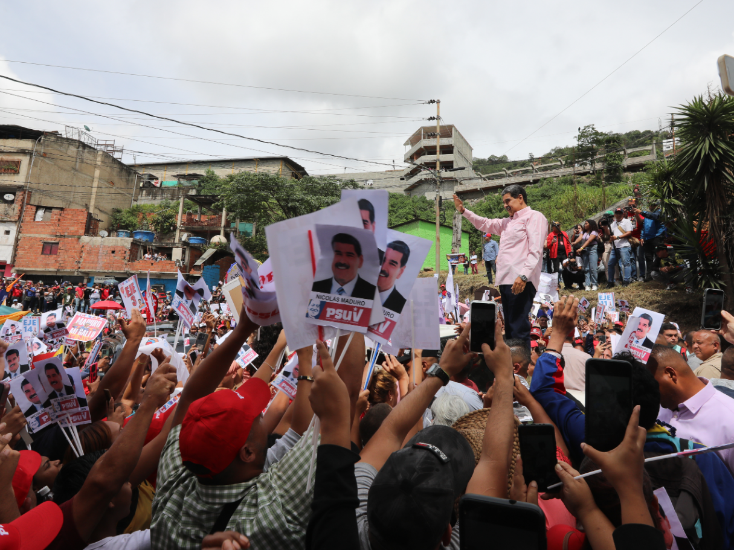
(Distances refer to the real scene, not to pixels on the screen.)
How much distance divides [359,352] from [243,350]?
2.74 m

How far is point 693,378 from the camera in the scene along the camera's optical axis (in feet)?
8.69

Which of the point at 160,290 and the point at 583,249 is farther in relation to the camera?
the point at 160,290

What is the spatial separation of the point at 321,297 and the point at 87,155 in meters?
48.5

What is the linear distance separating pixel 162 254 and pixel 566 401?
42671mm

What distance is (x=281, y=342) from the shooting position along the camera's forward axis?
3.13 m

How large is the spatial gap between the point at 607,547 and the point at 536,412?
0.99 metres

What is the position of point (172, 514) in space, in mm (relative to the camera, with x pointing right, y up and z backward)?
(-730, -899, -1740)

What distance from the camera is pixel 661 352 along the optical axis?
8.81 feet

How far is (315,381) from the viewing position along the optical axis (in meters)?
1.51

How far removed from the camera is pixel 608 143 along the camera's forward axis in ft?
121

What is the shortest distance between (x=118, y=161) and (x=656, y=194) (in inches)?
1856

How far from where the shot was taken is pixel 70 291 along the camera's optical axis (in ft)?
84.5

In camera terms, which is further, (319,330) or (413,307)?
(413,307)

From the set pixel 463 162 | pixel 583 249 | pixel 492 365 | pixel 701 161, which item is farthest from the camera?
pixel 463 162

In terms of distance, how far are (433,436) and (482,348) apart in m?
0.61

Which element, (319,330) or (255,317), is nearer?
(319,330)

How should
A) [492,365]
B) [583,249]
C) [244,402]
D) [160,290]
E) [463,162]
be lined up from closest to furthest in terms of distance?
[244,402]
[492,365]
[583,249]
[160,290]
[463,162]

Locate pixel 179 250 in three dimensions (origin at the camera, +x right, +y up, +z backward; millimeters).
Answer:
(-16167, 2080, -40057)

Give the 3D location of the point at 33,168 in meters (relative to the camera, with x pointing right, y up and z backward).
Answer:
(-26.67, 8.50, -36.61)

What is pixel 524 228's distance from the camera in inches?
182

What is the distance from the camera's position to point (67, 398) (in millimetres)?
2727

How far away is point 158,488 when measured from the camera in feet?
6.07
